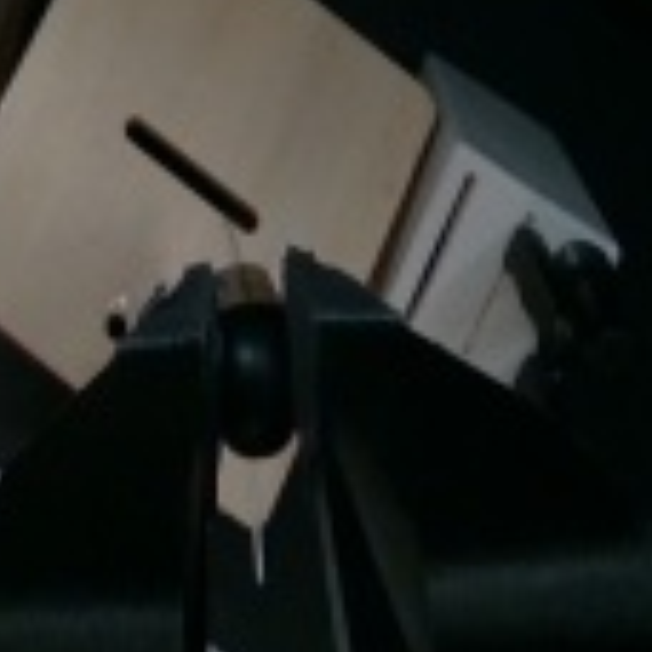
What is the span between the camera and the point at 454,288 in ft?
1.213

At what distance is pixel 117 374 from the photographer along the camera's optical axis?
0.344 ft

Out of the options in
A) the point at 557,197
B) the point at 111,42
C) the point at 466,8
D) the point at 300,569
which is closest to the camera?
the point at 111,42

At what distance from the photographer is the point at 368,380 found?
10.3 centimetres

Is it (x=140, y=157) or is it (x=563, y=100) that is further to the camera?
(x=563, y=100)

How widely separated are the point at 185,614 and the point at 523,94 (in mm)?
436

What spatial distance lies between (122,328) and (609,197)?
278 mm

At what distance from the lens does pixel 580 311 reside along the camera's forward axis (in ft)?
1.111

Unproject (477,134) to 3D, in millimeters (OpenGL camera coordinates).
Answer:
(61, 59, -375)

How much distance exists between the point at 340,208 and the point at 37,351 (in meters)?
0.122

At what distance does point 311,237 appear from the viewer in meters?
0.348

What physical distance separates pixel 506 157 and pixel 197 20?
133 millimetres

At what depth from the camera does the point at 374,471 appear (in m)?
0.091

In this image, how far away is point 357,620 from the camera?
0.116 meters

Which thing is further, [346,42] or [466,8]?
[466,8]

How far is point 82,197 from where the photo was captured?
1.072 ft

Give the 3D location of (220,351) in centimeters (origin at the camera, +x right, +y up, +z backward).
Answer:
(-1.5, -0.3, -12.7)

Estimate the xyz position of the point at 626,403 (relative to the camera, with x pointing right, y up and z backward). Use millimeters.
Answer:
(151, -28, -484)

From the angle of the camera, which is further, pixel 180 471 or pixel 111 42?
pixel 111 42

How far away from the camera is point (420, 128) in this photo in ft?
1.192

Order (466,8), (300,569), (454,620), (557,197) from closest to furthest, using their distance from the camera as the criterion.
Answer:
(454,620)
(557,197)
(300,569)
(466,8)

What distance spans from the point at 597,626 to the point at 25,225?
0.918ft

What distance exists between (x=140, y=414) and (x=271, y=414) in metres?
0.035
